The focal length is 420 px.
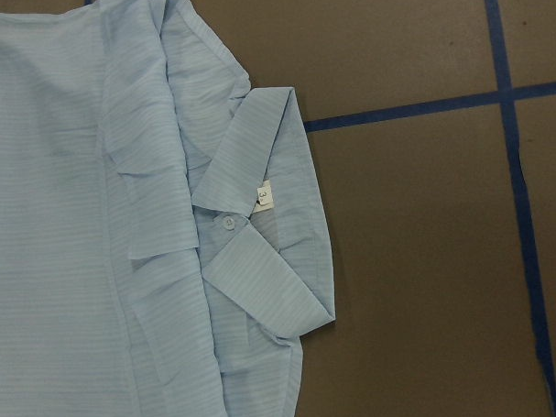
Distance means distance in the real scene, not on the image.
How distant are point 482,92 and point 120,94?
0.333 metres

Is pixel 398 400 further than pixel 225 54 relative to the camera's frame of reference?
No

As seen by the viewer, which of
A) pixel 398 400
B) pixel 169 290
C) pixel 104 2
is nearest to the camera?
pixel 398 400

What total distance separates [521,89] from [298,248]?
8.34 inches

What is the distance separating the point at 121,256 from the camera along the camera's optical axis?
39.6cm

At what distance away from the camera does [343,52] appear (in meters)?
0.365

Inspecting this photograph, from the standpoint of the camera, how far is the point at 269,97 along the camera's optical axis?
0.375 meters

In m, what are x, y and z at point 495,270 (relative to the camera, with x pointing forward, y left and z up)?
(0.307, -0.158, -0.045)

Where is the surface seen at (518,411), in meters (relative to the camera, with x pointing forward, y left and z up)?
(0.289, -0.165, -0.139)

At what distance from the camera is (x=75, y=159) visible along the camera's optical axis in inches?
16.82

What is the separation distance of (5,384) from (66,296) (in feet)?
0.340

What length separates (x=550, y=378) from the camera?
0.941 feet

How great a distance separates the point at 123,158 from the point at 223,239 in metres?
0.135

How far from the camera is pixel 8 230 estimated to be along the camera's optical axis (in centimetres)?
43.9

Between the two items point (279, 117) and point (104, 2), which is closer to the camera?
point (279, 117)

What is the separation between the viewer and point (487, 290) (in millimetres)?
306

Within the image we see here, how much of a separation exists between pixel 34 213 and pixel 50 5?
0.780 feet

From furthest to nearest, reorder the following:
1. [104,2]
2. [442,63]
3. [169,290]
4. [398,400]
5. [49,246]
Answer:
[104,2]
[49,246]
[169,290]
[442,63]
[398,400]

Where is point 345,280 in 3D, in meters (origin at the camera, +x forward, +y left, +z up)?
(0.336, -0.054, -0.057)

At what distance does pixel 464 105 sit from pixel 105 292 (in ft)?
1.153

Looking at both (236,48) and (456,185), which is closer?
(456,185)

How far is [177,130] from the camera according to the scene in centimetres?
40.0

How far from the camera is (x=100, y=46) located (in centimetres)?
44.4
